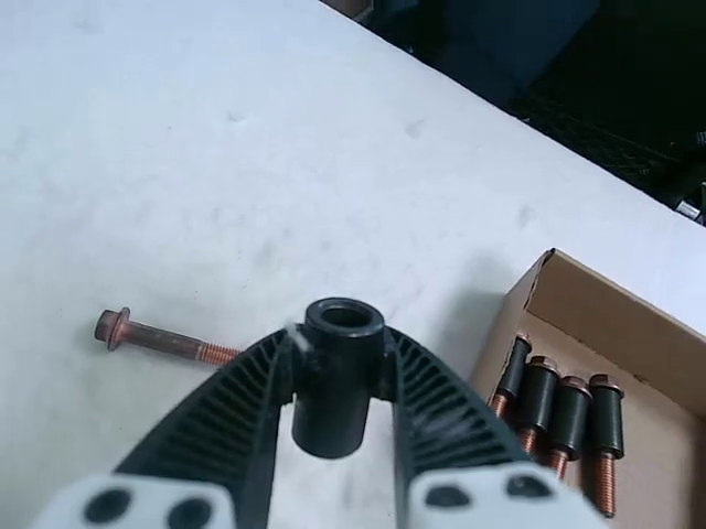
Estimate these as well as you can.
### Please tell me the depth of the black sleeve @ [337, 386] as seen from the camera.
about 12.3 centimetres

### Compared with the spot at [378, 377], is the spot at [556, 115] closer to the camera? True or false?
false

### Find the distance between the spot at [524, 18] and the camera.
about 43.7 centimetres

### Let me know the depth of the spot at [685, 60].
about 49.1 centimetres

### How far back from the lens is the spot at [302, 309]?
about 27.0 centimetres

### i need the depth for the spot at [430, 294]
about 29.9 centimetres

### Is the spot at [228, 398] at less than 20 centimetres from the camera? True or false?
true

